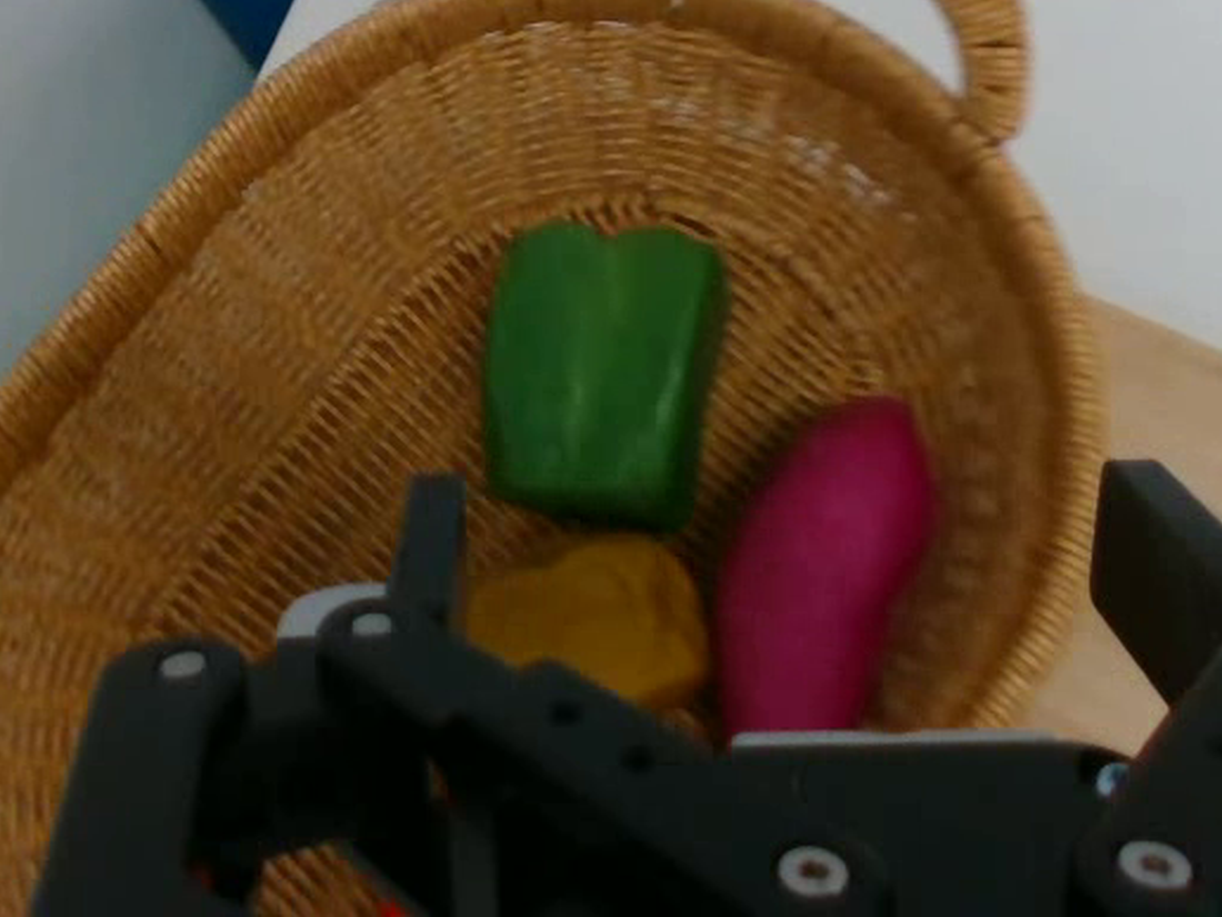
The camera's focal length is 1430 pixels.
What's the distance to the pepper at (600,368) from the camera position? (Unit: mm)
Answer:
Looks like 376 mm.
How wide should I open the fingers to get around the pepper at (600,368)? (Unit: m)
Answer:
Around 0.062 m across.
